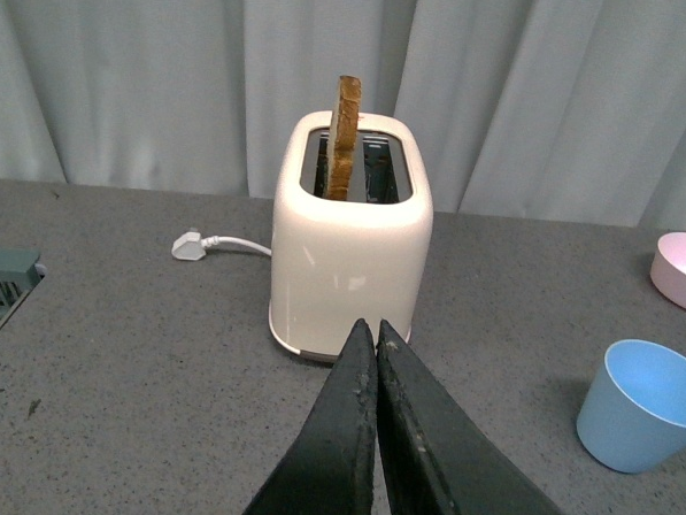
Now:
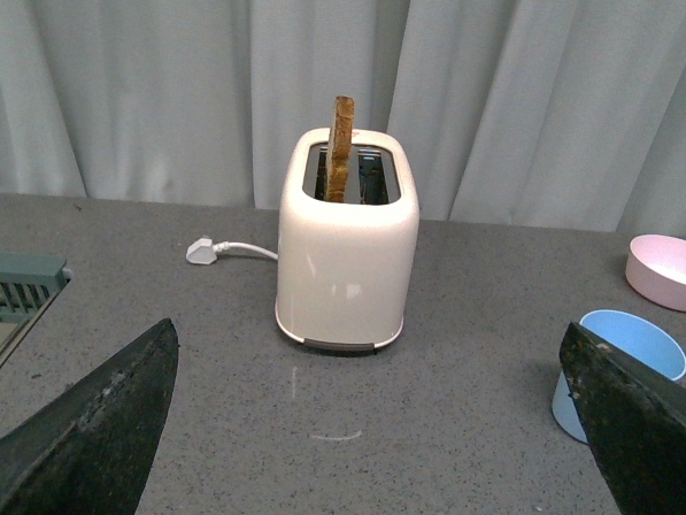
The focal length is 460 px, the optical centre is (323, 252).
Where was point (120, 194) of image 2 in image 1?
[102, 180]
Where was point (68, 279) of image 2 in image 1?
[41, 276]
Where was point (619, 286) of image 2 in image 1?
[644, 288]
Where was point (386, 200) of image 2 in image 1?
[395, 197]
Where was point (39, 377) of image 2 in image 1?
[2, 392]
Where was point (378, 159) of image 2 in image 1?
[386, 147]
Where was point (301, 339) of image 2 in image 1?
[297, 351]
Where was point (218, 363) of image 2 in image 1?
[205, 377]
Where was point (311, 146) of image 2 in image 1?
[311, 132]
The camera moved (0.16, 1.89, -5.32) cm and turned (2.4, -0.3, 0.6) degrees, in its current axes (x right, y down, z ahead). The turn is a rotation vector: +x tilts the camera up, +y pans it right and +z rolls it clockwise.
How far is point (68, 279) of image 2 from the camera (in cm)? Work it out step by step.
Same point in image 1: (41, 276)
Lens distortion: small
With the camera's turn undone = (41, 276) rotated by (-2.4, 0.3, -0.6) degrees = (44, 298)
Shift in x = 44 - 68 = -24 px
Pixels from centre = 44 - 323 = -279 px
Depth = (focal length * move right - pixels from centre * move ahead) / shift = (460 * 0.16 - (-279) * (-5.32)) / (-24) = (73.6 - 1484.28) / (-24) = -1410.68 / (-24) = 58.8 cm
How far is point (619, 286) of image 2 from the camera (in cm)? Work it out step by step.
Same point in image 1: (644, 288)
Lens distortion: small
With the camera's turn undone = (644, 288) rotated by (-2.4, 0.3, -0.6) degrees = (649, 304)
Shift in x = 649 - 619 = 30 px
Pixels from centre = 649 - 323 = 326 px
Depth = (focal length * move right - pixels from centre * move ahead) / shift = (460 * 0.16 - 326 * (-5.32)) / 30 = (73.6 - (-1734.32)) / 30 = 1807.92 / 30 = 60.3 cm
